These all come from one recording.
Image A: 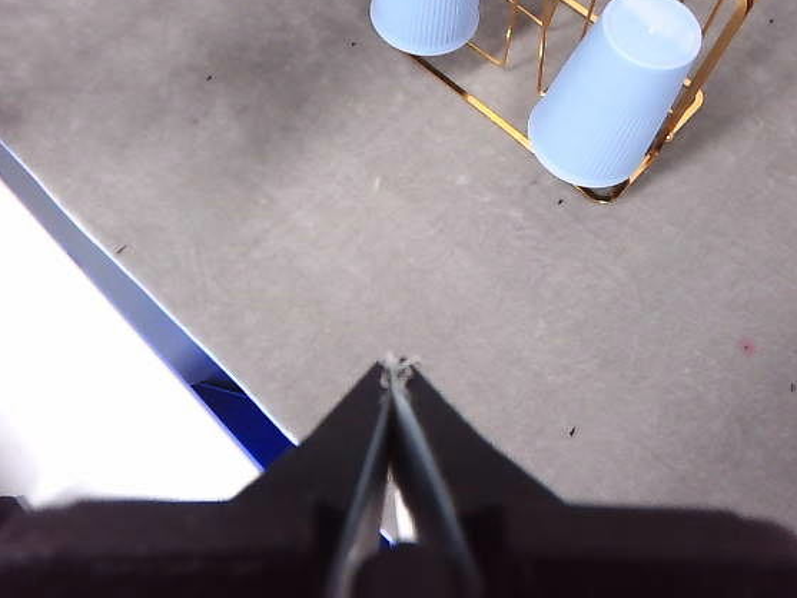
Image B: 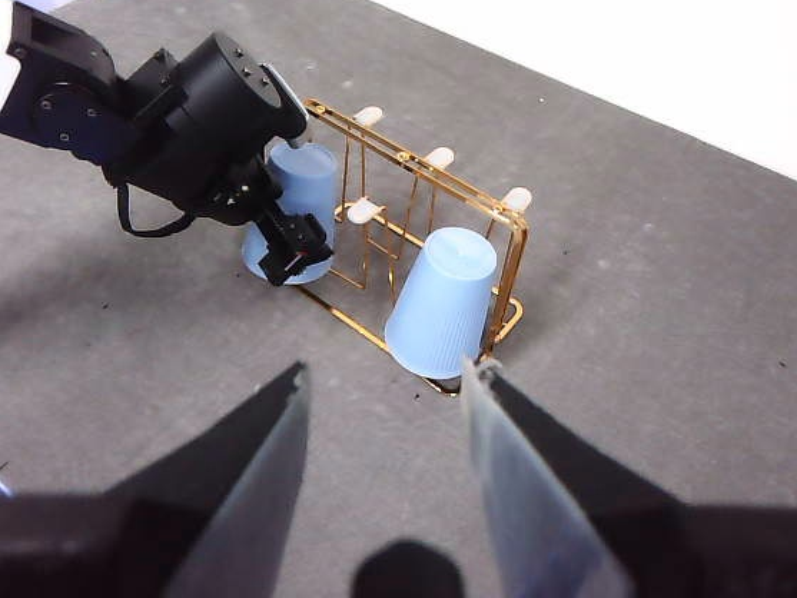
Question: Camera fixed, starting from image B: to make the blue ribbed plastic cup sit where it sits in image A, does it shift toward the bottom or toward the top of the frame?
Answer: toward the top

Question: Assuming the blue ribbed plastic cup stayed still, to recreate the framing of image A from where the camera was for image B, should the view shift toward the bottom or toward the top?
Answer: toward the bottom

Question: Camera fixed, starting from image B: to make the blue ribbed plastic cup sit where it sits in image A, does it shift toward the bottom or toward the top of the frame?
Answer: toward the top

